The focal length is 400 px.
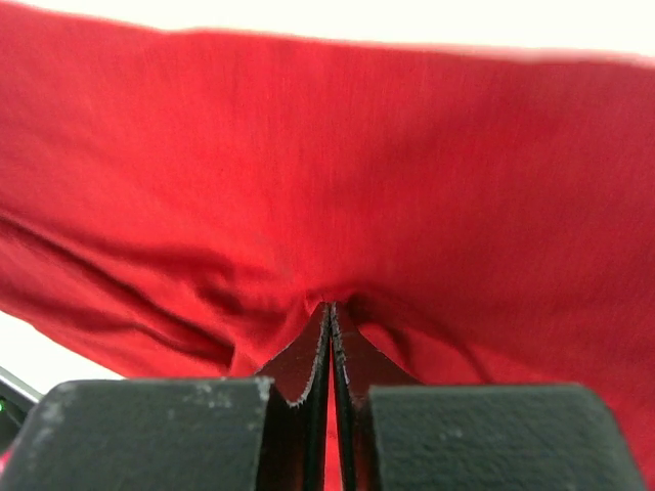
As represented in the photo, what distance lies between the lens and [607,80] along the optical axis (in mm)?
90

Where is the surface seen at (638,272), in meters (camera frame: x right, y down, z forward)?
(0.080, 0.005, 0.105)

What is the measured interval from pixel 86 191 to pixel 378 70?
173 millimetres

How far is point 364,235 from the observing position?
0.450 ft

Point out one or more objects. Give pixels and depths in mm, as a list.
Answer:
- t-shirt [430,184]: 119 mm

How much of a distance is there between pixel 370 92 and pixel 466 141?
0.101ft

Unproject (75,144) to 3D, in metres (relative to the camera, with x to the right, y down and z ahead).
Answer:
(-0.126, -0.052, 0.193)

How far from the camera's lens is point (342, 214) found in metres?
0.14

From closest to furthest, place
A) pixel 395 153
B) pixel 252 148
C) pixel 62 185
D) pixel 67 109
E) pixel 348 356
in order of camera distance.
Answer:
pixel 348 356 < pixel 395 153 < pixel 252 148 < pixel 67 109 < pixel 62 185

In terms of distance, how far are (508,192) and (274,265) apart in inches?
3.69

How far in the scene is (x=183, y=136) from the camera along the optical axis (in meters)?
0.16

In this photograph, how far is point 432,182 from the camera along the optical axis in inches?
4.66

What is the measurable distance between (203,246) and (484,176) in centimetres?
12.8

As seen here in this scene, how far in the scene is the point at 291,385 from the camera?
0.08m

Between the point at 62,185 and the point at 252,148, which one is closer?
the point at 252,148

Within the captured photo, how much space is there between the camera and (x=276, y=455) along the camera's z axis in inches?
1.67

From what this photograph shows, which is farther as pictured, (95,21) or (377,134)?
(95,21)

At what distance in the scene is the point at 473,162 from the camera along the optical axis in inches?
4.36
